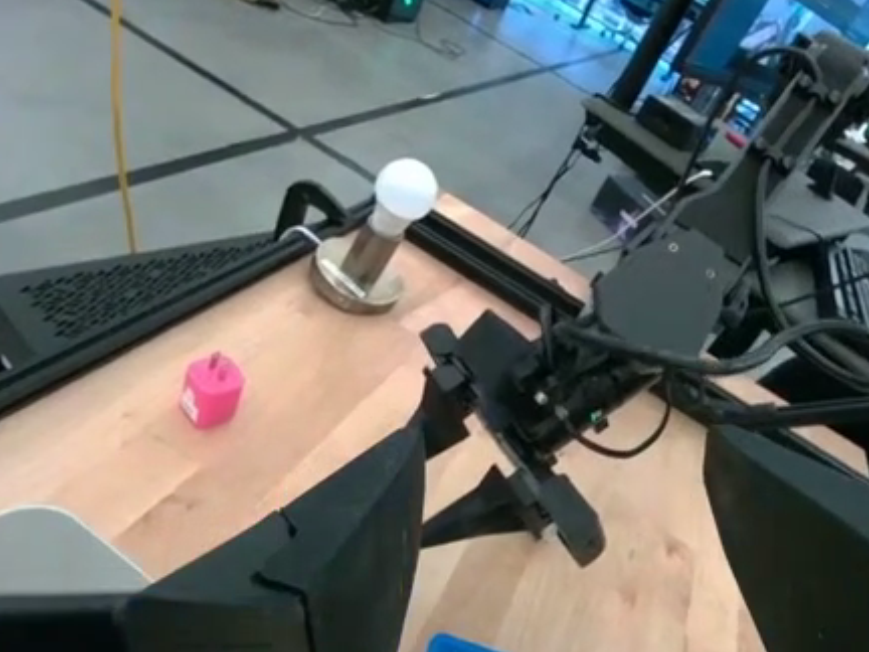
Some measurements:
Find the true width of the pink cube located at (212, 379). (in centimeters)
3.8
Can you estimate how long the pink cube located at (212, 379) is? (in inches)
2.1
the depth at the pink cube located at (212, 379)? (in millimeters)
463
